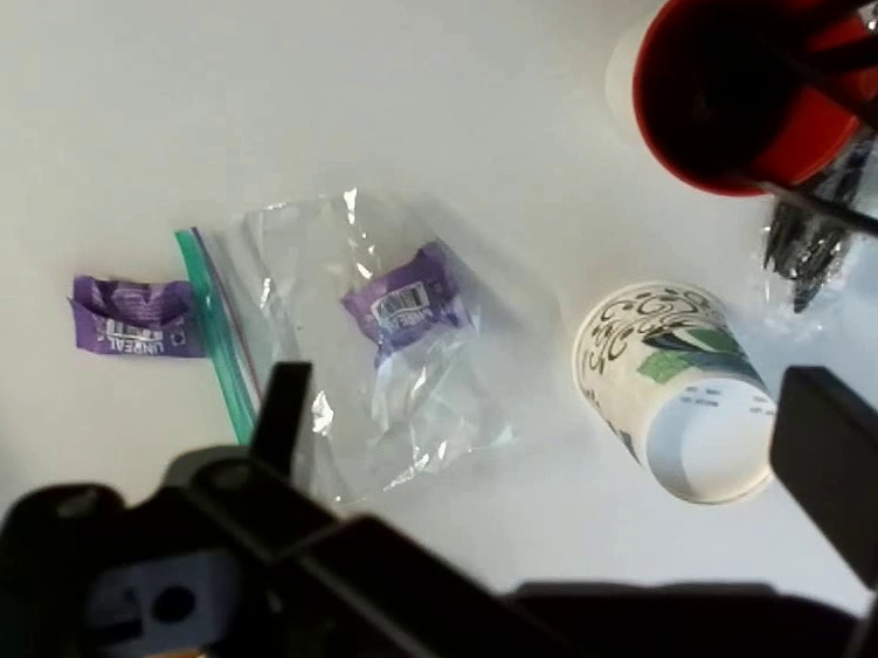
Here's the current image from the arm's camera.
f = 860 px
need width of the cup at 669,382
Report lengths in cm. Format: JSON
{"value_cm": 6.7}
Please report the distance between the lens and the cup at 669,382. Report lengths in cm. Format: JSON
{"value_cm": 36.7}
